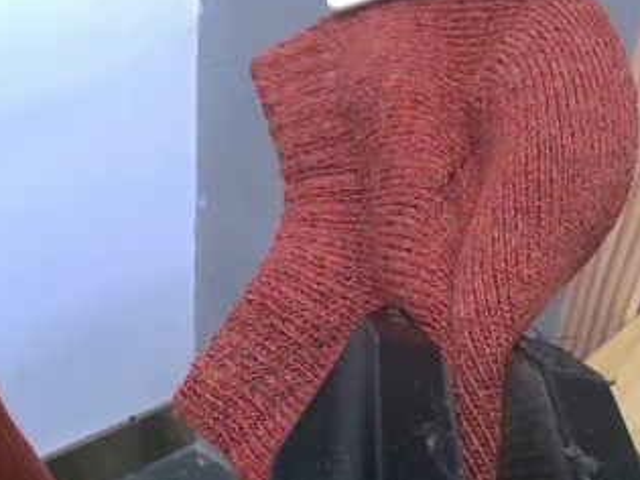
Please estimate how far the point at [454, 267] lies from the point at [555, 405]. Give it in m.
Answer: 0.026m
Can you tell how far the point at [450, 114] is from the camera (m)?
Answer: 0.117m
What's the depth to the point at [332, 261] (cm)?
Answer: 11.1cm
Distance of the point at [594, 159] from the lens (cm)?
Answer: 9.7cm
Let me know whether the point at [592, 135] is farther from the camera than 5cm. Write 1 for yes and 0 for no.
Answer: 1
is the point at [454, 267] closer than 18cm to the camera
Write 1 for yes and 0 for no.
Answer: 1
